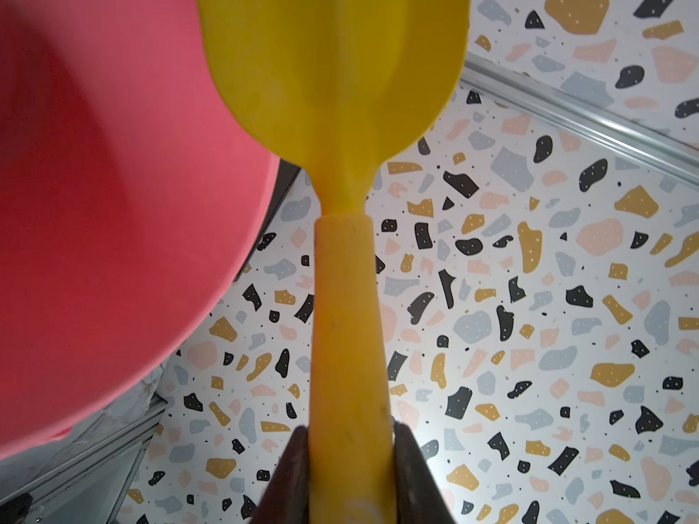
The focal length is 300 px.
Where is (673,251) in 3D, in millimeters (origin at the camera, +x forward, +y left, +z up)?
(450, -493, 14)

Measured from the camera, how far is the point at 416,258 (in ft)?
1.662

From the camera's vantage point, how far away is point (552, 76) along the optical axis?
1.377 feet

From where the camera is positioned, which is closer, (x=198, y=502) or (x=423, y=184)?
(x=423, y=184)

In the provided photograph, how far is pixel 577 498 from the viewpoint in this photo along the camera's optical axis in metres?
0.489

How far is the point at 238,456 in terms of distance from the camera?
1.845 ft

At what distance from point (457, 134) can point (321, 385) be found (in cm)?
50.0

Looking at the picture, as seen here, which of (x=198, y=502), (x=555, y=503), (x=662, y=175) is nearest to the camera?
(x=662, y=175)

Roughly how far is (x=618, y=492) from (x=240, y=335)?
0.695 m

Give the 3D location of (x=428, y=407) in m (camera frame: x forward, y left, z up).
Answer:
(0.515, -0.139, -0.239)

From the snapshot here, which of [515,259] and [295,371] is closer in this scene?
[515,259]

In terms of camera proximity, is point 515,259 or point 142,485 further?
point 142,485

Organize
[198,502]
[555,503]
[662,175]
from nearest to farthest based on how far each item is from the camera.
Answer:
[662,175], [555,503], [198,502]

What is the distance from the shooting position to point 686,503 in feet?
1.531

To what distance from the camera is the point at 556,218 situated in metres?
0.472

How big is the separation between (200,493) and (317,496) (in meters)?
0.687

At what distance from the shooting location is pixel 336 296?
8.6cm

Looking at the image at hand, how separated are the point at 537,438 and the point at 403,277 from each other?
13.43 inches

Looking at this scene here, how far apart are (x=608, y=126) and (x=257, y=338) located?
635 mm

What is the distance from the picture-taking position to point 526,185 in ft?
1.562

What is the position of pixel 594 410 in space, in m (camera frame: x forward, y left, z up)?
(0.480, -0.404, -0.229)

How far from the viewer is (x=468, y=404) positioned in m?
0.507

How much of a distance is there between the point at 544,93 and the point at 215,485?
0.846 metres
